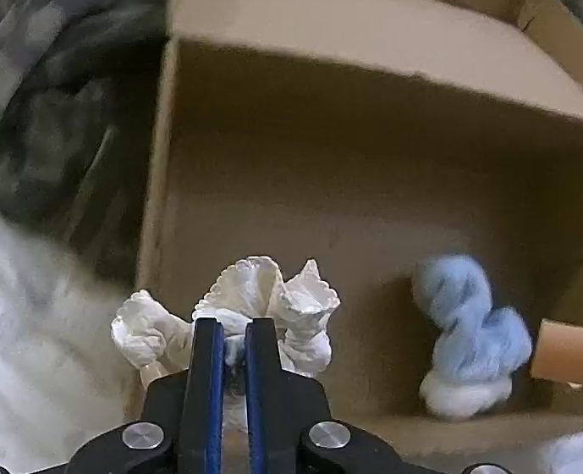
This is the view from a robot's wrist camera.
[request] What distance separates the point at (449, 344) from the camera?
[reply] 0.295 m
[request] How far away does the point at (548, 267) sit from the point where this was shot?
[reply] 0.349 m
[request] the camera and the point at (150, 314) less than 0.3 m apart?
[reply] yes
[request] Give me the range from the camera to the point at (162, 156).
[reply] 0.221 m
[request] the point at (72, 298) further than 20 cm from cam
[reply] yes
